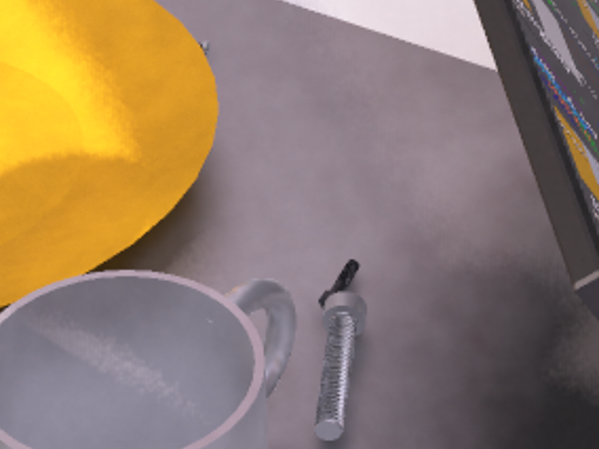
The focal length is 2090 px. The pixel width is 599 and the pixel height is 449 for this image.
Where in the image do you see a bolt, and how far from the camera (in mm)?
[338,361], 721 mm

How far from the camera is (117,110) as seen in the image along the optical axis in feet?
2.770

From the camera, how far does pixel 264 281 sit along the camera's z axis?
26.46 inches

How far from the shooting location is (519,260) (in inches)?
30.76

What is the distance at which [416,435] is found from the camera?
2.326 feet

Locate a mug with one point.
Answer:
[127,393]

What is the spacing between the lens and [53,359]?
0.669 m

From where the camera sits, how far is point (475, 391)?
726mm
